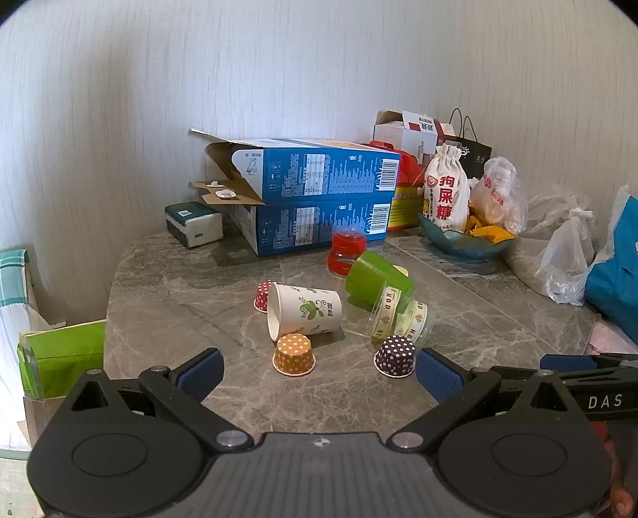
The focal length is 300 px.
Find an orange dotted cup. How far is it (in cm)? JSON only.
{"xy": [294, 355], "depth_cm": 30.8}
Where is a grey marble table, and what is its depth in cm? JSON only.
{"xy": [160, 302], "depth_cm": 41.1}
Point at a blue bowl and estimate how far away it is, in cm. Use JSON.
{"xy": [466, 240], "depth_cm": 55.7}
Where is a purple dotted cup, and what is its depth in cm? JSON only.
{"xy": [395, 355], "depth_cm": 31.4}
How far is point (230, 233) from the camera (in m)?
0.650
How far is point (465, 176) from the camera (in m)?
0.564
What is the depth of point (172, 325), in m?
0.371
